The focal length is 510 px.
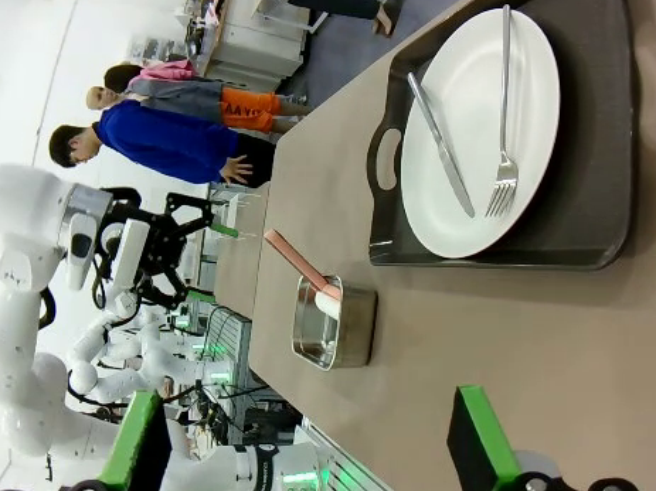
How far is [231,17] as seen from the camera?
3.705 m

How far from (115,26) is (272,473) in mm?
4606

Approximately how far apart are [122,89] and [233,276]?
160.5 centimetres

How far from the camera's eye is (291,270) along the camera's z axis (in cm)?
103.9

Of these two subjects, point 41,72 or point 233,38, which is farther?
point 41,72

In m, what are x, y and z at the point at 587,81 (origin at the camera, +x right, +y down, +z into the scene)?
(0.216, -0.139, 0.378)

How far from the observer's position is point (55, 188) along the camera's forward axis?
0.557m

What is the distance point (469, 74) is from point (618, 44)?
0.194 m

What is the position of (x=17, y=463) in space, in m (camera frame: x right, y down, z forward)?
(-2.923, 2.032, 3.918)

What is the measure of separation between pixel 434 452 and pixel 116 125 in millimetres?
2498

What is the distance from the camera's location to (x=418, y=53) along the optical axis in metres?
0.623

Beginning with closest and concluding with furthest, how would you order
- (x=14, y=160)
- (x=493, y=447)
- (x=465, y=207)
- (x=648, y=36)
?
(x=493, y=447) → (x=648, y=36) → (x=465, y=207) → (x=14, y=160)

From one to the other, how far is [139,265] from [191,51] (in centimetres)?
394.2

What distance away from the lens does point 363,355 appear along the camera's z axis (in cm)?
65.7

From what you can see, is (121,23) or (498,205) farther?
(121,23)

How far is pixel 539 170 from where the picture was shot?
39.6cm

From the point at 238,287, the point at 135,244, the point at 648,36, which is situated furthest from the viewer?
the point at 238,287

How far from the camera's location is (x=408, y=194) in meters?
0.590

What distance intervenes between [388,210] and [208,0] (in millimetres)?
4135

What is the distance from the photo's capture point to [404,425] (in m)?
0.565

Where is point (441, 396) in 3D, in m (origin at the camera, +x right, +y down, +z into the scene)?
(0.118, 0.156, 0.509)

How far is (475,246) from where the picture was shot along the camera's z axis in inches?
18.12

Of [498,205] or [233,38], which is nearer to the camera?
[498,205]
